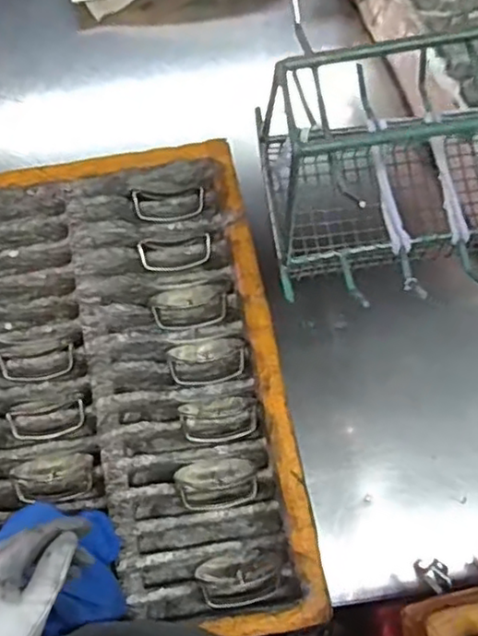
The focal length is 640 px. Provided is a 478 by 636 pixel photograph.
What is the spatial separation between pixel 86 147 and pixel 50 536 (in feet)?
2.32

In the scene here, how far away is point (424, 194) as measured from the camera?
54.0 cm

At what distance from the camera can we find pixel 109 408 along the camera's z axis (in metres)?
0.67

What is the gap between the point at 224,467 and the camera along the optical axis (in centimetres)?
71.2

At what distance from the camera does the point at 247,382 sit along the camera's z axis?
2.350ft

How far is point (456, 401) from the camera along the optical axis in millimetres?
768

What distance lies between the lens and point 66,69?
0.93 metres

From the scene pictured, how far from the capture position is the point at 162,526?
2.074ft

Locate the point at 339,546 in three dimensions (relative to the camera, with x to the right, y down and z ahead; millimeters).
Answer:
(111, 259, 711)

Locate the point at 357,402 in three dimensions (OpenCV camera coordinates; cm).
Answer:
(14.0, 10.5, 78.1)

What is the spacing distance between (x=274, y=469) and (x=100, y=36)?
0.65 meters

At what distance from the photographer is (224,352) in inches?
28.92

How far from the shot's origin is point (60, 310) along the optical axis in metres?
0.73

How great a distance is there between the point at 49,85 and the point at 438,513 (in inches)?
30.48

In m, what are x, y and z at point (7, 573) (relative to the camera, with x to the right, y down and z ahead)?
(-0.155, 0.173, 0.403)

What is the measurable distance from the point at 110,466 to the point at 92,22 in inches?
24.78

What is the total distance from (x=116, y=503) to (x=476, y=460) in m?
0.41

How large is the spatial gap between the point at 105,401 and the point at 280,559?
251 millimetres
